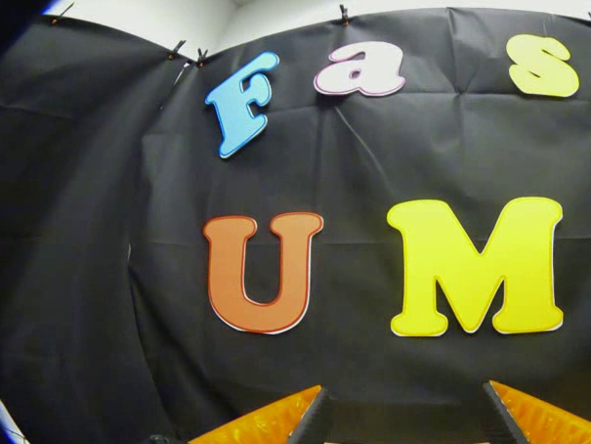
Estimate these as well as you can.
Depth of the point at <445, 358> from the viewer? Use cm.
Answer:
Estimated at 50.1 centimetres.
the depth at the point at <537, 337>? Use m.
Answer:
Somewhere near 0.436 metres.
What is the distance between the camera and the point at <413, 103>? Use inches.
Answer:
It's 24.2 inches away.
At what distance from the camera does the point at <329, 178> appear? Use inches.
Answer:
I'd estimate 26.7 inches.
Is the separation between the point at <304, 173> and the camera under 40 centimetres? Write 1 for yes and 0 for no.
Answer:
0
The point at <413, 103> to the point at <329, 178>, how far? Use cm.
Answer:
Somewhere around 26.6 centimetres.
